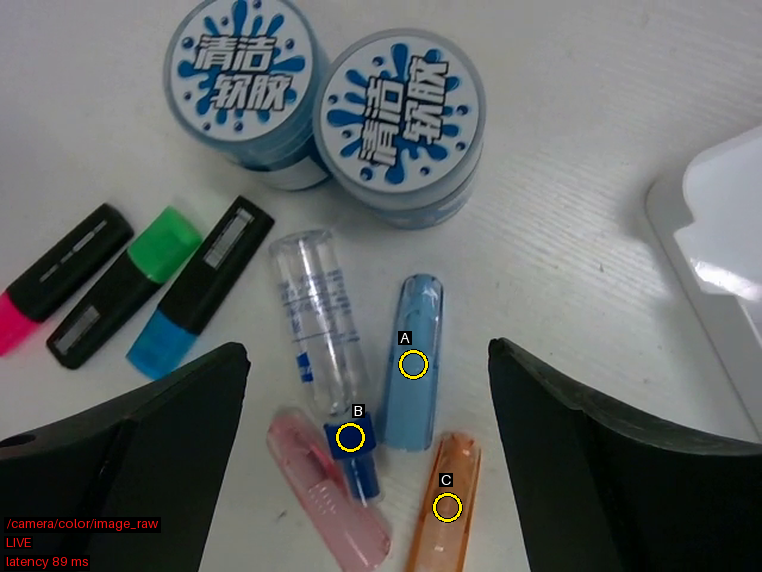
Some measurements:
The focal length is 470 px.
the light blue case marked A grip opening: 2.5 cm
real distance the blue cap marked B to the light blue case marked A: 4.5 cm
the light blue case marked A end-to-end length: 8.5 cm
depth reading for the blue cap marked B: 21.9 cm
